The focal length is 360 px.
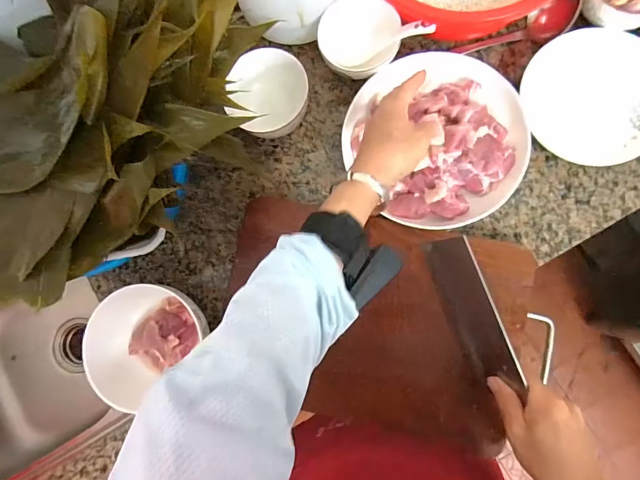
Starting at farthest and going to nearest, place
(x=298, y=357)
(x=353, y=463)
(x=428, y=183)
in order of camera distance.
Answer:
(x=428, y=183) > (x=353, y=463) > (x=298, y=357)

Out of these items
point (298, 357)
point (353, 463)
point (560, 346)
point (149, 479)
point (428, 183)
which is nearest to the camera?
point (149, 479)

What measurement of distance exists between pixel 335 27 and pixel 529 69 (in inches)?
11.48

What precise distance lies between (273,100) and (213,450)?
0.440 metres

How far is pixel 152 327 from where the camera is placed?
0.488m

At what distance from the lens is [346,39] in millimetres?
483

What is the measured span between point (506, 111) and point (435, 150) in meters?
0.097

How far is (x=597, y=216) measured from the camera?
0.464 metres

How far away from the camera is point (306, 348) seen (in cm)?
25.5

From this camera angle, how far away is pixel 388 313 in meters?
0.469

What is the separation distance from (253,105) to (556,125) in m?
0.432

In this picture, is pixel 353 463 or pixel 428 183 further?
pixel 428 183

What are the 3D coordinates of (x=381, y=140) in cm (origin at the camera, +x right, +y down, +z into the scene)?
(5.4, -8.8, 32.2)

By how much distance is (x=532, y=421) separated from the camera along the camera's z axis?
1.098ft

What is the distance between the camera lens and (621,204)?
0.460m

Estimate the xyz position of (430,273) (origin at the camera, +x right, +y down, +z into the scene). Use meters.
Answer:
(0.139, 0.042, 0.458)

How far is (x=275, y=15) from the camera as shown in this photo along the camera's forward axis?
1.534ft

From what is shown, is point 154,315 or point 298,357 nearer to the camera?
point 298,357

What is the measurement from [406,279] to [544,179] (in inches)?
8.82

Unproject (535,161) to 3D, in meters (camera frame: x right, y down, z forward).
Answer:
(0.282, -0.102, 0.475)

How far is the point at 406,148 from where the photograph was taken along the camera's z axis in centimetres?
31.9

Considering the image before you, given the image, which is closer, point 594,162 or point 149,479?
point 149,479

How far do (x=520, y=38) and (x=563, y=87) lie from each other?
9.3 centimetres
